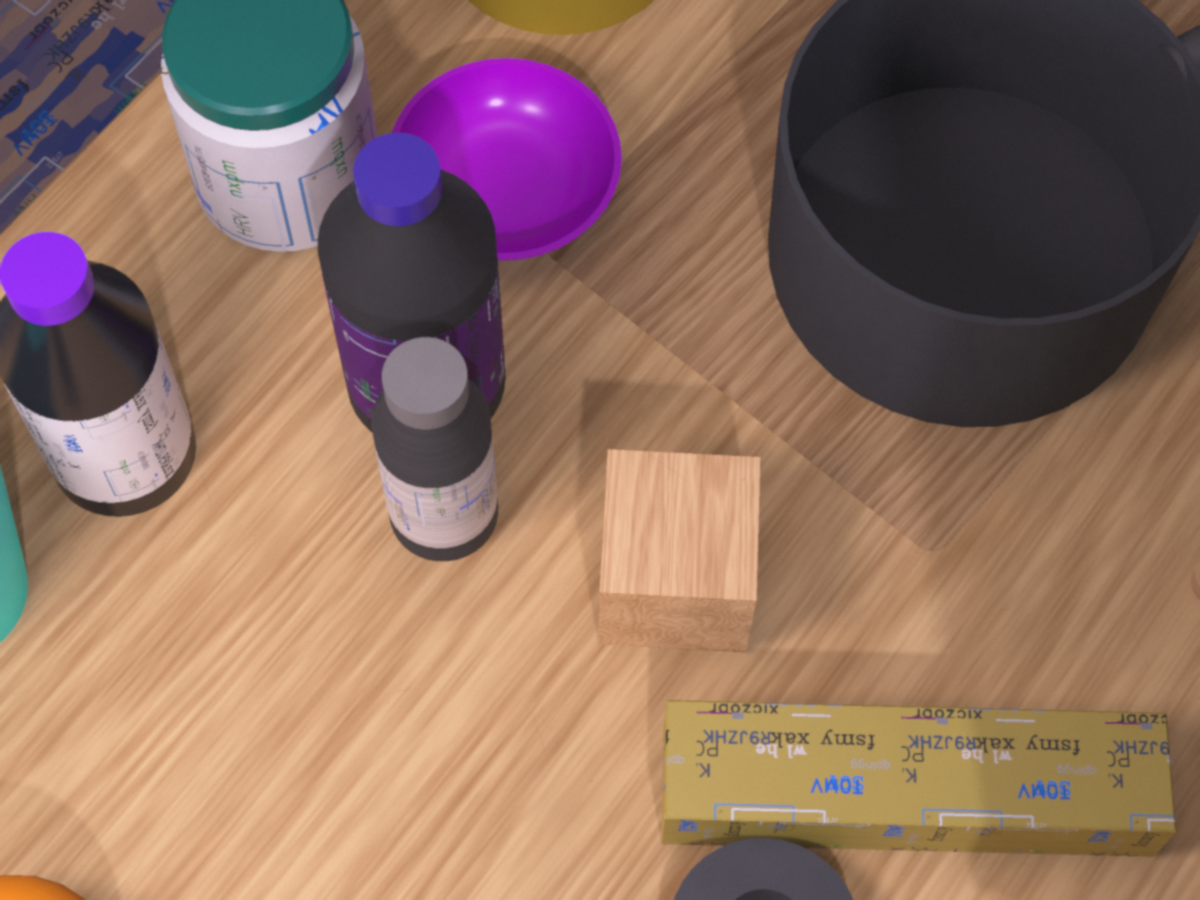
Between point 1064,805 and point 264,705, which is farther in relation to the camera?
point 264,705

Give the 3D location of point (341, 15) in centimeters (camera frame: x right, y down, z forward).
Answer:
(-10.0, -16.8, 88.4)

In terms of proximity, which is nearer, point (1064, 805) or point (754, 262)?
point (1064, 805)

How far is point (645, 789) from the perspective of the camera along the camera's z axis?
869 mm

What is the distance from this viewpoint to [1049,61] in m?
0.963

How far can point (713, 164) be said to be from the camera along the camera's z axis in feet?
3.223

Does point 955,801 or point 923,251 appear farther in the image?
point 923,251

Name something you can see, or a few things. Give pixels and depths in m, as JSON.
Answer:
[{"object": "bowl", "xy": [522, 148], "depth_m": 0.980}]

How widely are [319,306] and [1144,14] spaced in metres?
0.355

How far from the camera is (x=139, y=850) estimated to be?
857mm

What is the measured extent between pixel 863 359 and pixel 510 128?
0.630 feet

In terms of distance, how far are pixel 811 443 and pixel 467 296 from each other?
177 mm

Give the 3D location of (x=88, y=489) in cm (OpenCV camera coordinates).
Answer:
(-19.9, 1.5, 89.0)

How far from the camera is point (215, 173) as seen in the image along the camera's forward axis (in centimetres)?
91.1

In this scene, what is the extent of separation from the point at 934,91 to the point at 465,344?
26.7 centimetres

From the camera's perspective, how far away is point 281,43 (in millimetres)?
879

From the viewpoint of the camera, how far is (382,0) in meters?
1.017

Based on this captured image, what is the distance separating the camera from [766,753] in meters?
0.836
